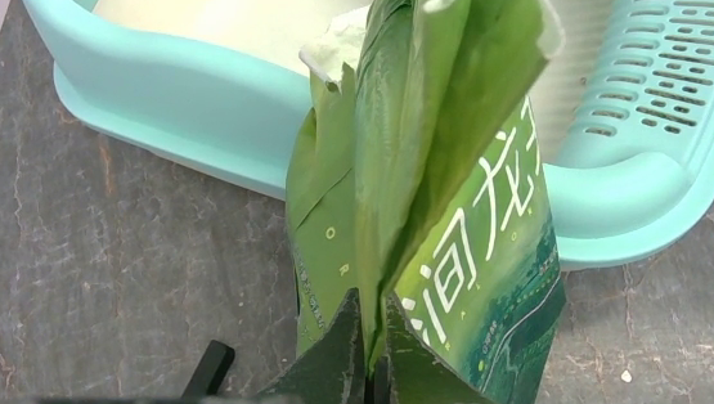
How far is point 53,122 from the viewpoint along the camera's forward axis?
529 millimetres

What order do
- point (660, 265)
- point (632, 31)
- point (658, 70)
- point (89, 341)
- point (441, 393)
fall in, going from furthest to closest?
point (89, 341), point (660, 265), point (632, 31), point (658, 70), point (441, 393)

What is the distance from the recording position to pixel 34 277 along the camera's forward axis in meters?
0.456

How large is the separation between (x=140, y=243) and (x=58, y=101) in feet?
0.626

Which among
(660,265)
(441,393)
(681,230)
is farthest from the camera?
(660,265)

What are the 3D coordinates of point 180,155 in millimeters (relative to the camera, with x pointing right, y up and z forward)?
(-113, 30, 364)

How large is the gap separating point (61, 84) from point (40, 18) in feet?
0.231

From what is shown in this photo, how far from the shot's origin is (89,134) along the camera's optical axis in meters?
0.514

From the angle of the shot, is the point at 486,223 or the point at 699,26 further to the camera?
the point at 699,26

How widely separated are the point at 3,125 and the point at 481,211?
1.696 feet

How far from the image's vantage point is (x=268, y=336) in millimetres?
396

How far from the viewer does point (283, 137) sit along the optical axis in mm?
316

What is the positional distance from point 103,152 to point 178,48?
0.229m

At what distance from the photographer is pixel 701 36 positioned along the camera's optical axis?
315 mm

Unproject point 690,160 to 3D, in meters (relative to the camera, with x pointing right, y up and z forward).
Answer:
(0.175, 0.022, 0.285)

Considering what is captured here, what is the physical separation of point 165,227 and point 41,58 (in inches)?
10.10

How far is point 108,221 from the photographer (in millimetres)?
467

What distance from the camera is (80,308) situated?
43.6 centimetres

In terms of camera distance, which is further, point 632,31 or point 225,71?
point 632,31

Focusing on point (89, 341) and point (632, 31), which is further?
point (89, 341)

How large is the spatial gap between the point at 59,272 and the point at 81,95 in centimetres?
15.2

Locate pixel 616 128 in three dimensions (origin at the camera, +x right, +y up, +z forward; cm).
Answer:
(14.4, 4.1, 30.3)

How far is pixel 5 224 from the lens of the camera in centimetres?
48.6
